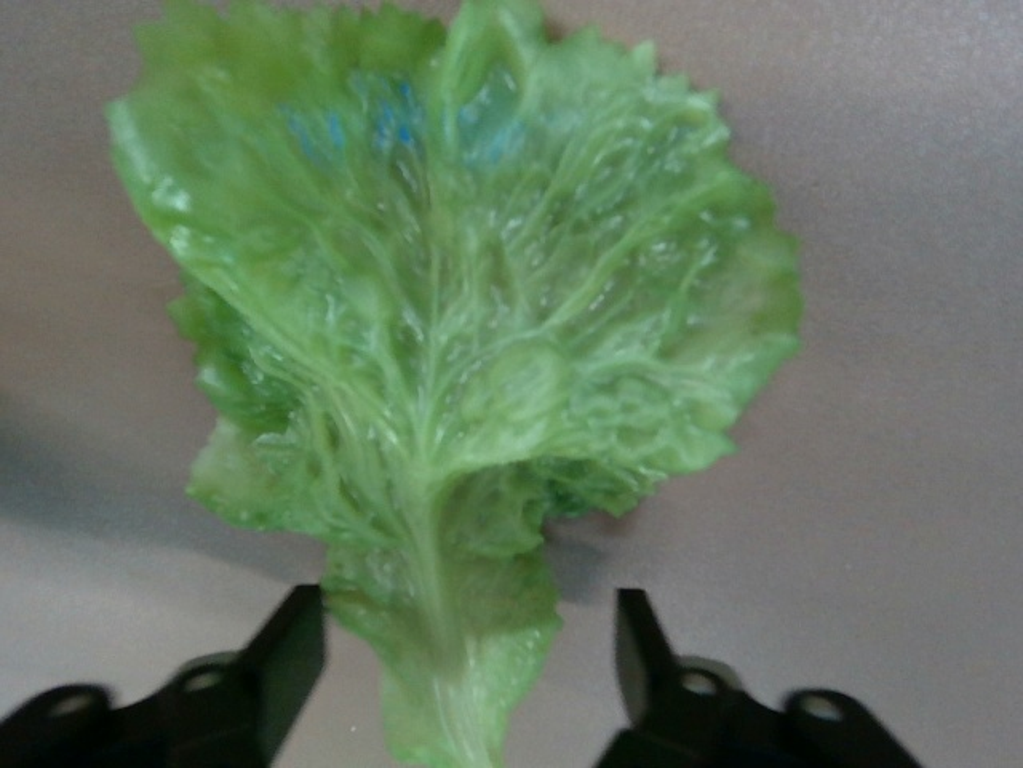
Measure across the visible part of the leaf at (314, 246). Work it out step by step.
Actual size ≈ 11.7 cm
Opposite edges: (117, 101), (648, 493)
Size in pixels = √((648 - 117)² + (493 - 101)²) = 660 px
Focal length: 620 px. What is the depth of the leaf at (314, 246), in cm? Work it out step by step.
Depth = focal length × actual size / size in pixels = 620 × 11.7 / 660 = 11.0 cm
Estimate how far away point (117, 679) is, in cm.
20.9
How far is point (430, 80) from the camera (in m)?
0.09
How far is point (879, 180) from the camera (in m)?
0.10
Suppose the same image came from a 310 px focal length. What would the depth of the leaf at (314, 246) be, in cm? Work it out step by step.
Depth = focal length × actual size / size in pixels = 310 × 11.7 / 660 = 5.5 cm
